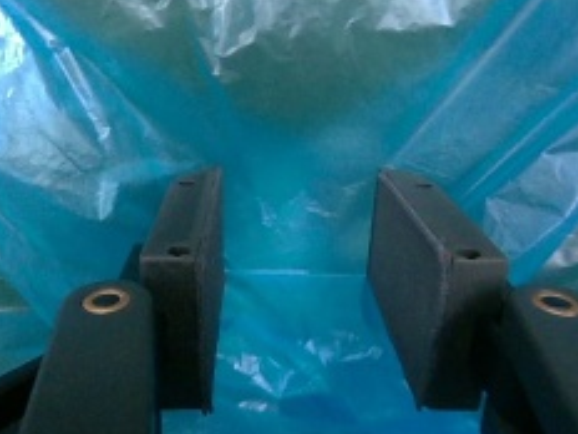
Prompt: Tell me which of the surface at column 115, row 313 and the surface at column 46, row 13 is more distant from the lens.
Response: the surface at column 46, row 13

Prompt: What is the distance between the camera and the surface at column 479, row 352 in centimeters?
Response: 8 cm

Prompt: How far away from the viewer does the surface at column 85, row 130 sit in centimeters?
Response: 17 cm

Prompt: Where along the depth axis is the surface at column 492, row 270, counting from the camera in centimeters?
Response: 8 cm

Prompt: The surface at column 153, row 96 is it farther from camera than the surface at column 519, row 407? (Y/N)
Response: Y

